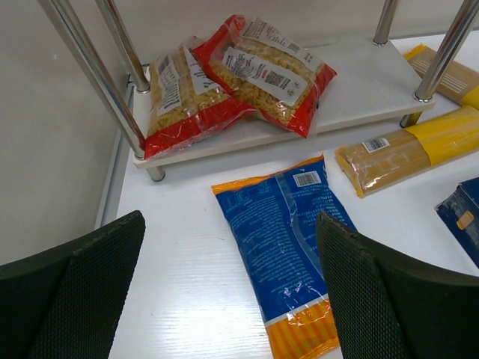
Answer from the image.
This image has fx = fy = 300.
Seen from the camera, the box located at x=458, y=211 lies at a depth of 0.396 m.
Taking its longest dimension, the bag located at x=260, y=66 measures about 0.186 m.
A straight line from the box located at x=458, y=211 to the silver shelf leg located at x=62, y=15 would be 0.515 m long.
